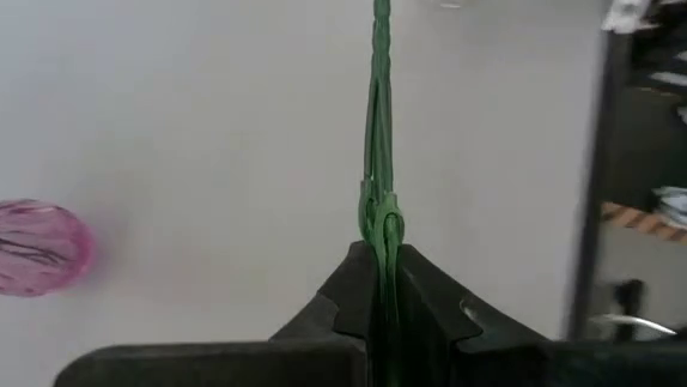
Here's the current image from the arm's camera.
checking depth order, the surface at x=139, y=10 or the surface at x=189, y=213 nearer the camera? The surface at x=189, y=213
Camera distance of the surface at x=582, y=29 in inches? 12.9 inches
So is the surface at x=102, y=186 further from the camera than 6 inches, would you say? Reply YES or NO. YES
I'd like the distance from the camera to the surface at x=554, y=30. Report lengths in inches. 12.9 inches
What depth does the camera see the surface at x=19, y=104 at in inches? 12.3 inches
